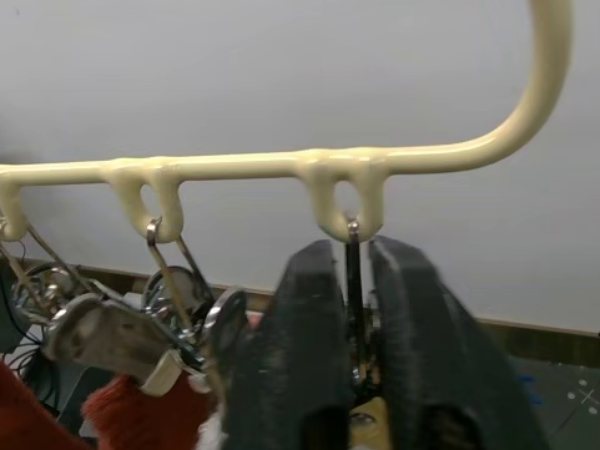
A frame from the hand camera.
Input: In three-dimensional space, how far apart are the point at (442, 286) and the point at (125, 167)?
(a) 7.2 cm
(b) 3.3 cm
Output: a
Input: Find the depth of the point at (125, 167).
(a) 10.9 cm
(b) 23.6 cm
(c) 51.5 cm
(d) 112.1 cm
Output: a
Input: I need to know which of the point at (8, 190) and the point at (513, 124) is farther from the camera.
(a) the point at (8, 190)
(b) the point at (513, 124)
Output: a
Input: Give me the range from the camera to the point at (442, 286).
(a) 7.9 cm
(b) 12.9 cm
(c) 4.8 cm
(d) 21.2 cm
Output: a
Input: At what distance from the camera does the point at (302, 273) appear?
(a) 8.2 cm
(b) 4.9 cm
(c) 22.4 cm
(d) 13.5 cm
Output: a
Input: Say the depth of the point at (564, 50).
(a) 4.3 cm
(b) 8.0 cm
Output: b
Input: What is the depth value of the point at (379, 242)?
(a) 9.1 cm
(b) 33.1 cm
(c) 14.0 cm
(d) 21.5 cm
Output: a
